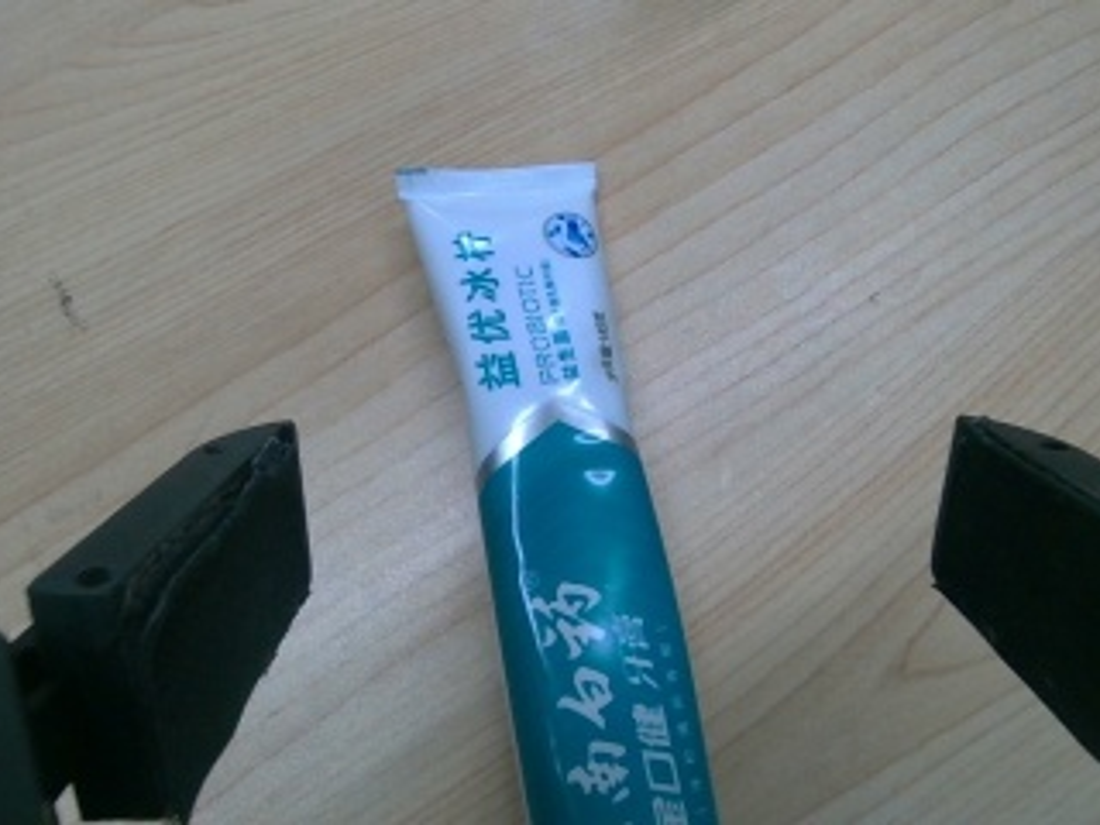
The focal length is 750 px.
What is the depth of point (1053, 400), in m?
0.16
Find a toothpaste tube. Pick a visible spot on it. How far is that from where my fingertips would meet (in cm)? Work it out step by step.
Where the fingertips would meet: pixel (607, 462), depth ~ 11.4 cm
Toothpaste tube: pixel (503, 225), depth ~ 16.3 cm
Forward = object depth - fingertip depth = 16.3 - 11.4 = 4.9 cm
Right of the fingertips ~ -1.8 cm
Down from the fingertips ~ -4.8 cm
Total distance = sqrt(forward**2 + right**2 + down**2) = sqrt(4.9**2 + (-1.8)**2 + (-4.8)**2) = 7.1 cm
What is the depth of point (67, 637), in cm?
6.0
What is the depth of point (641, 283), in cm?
17.4
